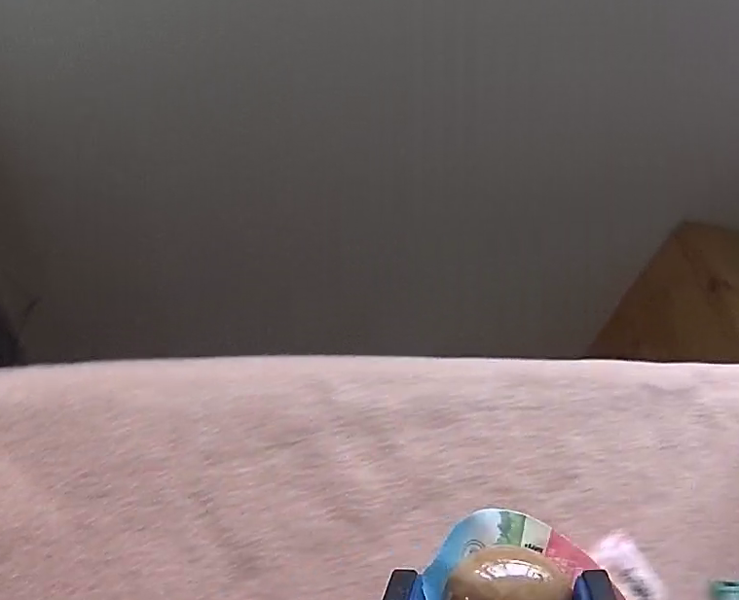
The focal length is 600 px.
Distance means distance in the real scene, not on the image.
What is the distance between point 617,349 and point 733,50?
21.78 inches

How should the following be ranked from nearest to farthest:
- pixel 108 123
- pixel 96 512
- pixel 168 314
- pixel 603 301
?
pixel 96 512 → pixel 108 123 → pixel 168 314 → pixel 603 301

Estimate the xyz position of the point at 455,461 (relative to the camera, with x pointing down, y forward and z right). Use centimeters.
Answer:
(6.5, 23.4, 3.4)

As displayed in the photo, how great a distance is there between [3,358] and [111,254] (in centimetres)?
24.8

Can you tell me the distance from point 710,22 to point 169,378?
64.1 centimetres

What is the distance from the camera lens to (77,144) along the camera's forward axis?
0.612 m

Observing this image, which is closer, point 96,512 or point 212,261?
point 96,512

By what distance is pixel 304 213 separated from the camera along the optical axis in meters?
0.749

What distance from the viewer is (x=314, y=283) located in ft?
2.800

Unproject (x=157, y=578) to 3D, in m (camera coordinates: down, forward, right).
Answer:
(0.093, 0.190, -0.081)

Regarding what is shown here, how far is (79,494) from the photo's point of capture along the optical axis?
0.673ft

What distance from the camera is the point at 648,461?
9.62 inches

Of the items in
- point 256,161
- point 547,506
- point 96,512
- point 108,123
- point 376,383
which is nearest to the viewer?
point 96,512

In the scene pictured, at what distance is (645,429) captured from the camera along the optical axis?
25.5 cm

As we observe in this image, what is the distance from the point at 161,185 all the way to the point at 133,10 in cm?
22.8

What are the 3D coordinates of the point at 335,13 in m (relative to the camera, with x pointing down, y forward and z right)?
(-0.283, 0.543, -0.046)

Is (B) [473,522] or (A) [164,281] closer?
(B) [473,522]

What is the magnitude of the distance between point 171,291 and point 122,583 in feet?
2.209

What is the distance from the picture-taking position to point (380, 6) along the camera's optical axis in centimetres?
54.1

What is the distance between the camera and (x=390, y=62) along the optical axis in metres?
0.593

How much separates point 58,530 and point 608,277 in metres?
0.870

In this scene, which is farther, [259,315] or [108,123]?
[259,315]

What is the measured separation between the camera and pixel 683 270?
79.3 cm
